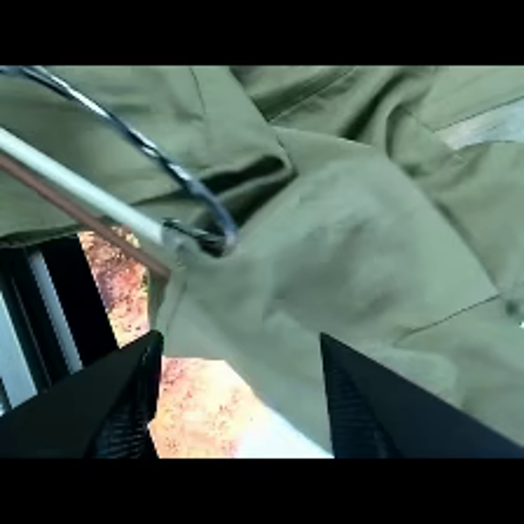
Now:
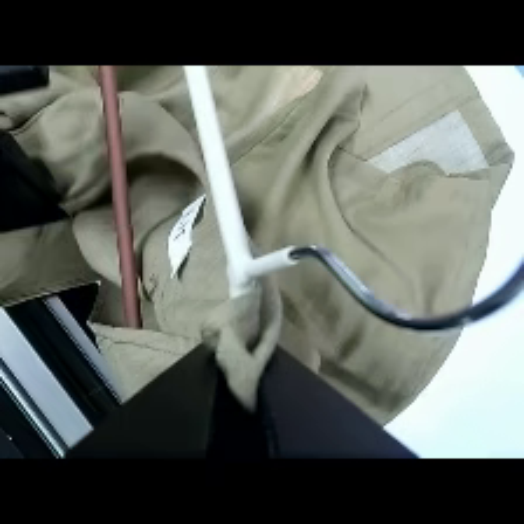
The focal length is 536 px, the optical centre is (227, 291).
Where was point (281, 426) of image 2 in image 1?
on the gripper
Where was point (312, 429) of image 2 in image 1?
on the gripper
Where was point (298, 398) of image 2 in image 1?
on the gripper
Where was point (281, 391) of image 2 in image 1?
on the gripper
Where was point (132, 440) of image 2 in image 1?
on the gripper
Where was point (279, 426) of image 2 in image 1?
on the gripper
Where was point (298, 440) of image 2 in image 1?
on the gripper
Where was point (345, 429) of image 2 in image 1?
on the gripper
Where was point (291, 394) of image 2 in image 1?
on the gripper
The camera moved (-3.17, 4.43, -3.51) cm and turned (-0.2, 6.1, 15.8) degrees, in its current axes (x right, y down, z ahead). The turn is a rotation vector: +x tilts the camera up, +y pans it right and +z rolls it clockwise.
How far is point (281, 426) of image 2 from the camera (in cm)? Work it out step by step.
Same point in image 1: it moves with the camera, so can't triangulate
Depth by eye: about 10.5 cm
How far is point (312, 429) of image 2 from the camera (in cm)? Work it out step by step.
Same point in image 1: it moves with the camera, so can't triangulate
Depth by eye: about 10.3 cm
